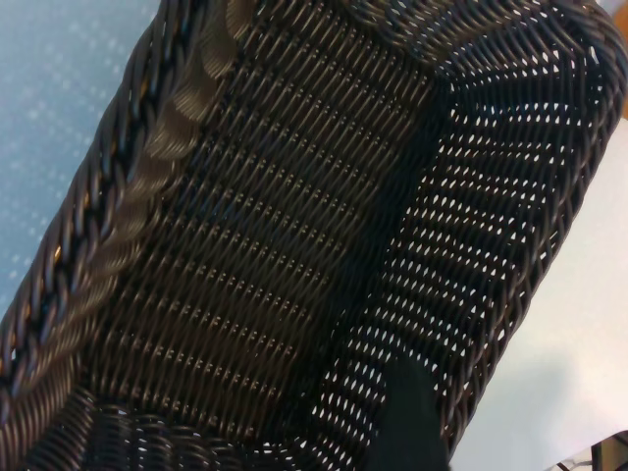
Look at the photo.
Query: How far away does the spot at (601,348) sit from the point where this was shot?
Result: Roughly 344 millimeters from the viewpoint.
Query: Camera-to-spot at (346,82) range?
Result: It's roughly 222 millimeters from the lens.
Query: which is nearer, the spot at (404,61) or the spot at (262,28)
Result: Pretty sure it's the spot at (262,28).
